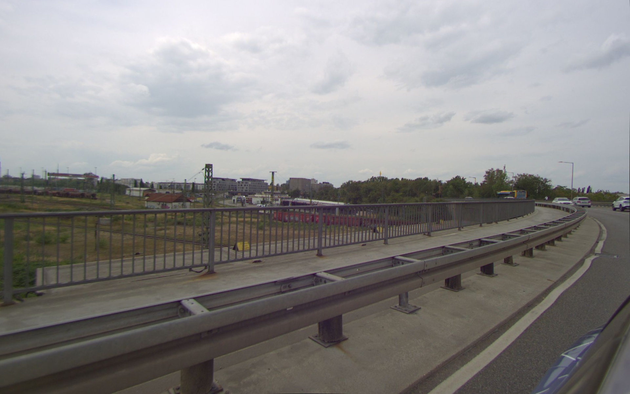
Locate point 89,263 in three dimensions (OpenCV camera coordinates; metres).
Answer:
(-23.61, 7.22, 34.66)

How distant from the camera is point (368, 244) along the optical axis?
796 cm

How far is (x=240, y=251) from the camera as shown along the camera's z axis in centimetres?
4795

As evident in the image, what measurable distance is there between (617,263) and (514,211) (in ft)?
34.3

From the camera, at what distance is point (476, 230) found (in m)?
11.4

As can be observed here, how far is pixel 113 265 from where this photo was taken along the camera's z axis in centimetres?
3768

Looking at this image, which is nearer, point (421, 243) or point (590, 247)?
point (421, 243)

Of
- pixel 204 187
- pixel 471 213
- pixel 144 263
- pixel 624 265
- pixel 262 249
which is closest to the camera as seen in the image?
pixel 624 265

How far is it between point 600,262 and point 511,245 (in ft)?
10.9

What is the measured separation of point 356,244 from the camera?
7962 mm

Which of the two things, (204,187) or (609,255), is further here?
(204,187)

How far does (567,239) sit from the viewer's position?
404 inches

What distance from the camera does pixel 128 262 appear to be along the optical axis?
40.0 metres

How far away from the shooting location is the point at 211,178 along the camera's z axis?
2340cm

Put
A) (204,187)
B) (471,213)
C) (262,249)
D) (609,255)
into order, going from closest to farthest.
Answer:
(609,255), (471,213), (204,187), (262,249)

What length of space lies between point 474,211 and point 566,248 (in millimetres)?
3772

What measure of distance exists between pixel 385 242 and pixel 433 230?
2496 millimetres

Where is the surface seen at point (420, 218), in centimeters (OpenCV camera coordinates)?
(318, 69, 941)

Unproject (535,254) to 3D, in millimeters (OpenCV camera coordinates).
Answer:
(5144, 1344, 7476)

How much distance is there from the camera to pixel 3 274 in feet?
97.3

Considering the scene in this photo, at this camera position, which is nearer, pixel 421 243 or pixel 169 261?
pixel 421 243

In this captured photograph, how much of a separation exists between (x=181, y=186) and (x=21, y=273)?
21680 millimetres

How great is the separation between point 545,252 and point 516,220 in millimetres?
9553
